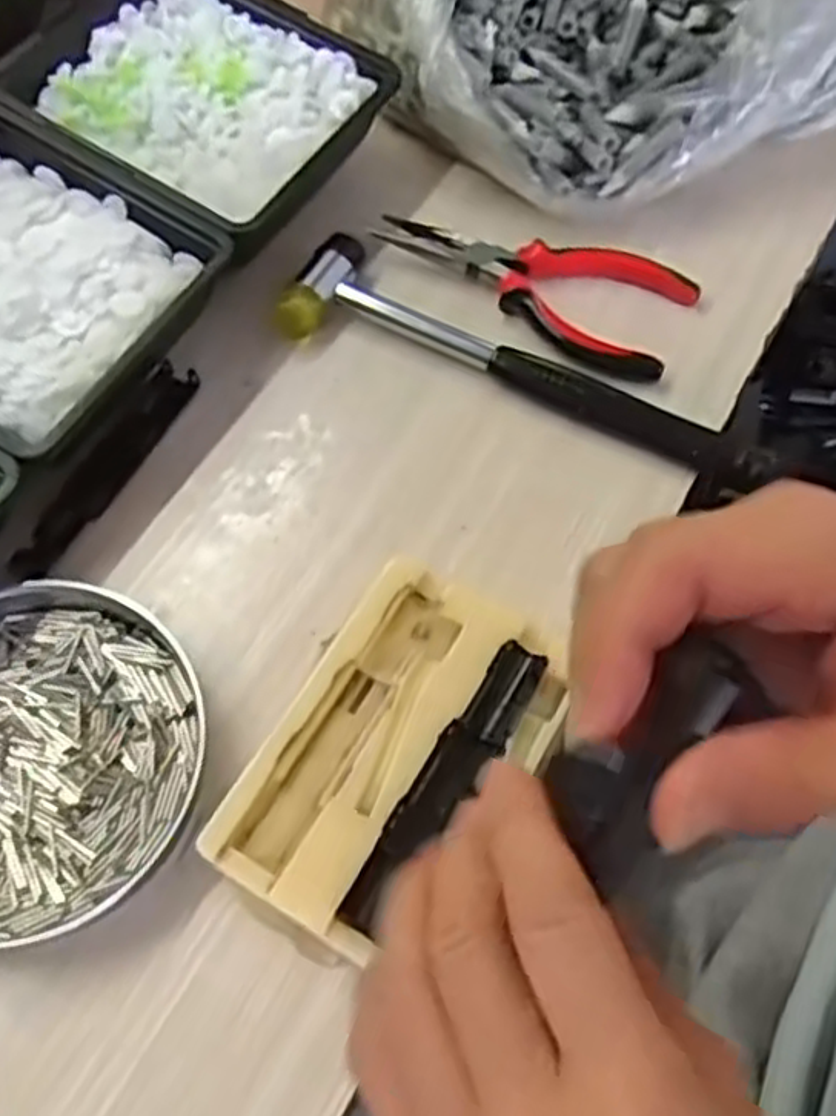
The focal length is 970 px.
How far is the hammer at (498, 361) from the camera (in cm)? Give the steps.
Edges: (280, 296), (770, 463)
Actual size parallel to the image plane ≈ 23.9 cm
Apparent size = √((770 − 280)² + (463 − 296)²) = 518 px
Depth = focal length × actual size / apparent size = 970 × 23.9 / 518 = 44.8 cm
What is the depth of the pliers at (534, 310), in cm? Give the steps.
Edges: (372, 232), (661, 377)
Actual size parallel to the image plane ≈ 15.9 cm
Apparent size = √((661 − 372)² + (377 − 232)²) = 323 px
Depth = focal length × actual size / apparent size = 970 × 15.9 / 323 = 47.7 cm
